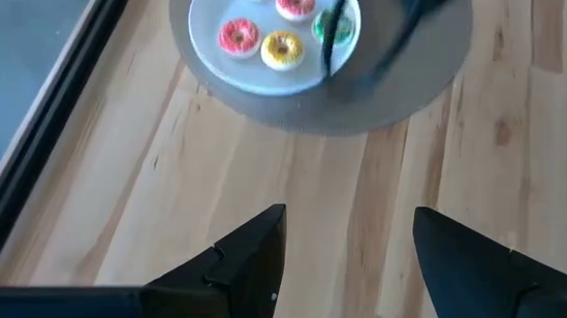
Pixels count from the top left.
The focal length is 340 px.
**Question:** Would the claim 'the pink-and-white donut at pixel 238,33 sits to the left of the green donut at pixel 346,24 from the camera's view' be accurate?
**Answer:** Yes

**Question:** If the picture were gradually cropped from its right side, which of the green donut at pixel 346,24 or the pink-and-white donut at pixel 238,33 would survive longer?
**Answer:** The pink-and-white donut

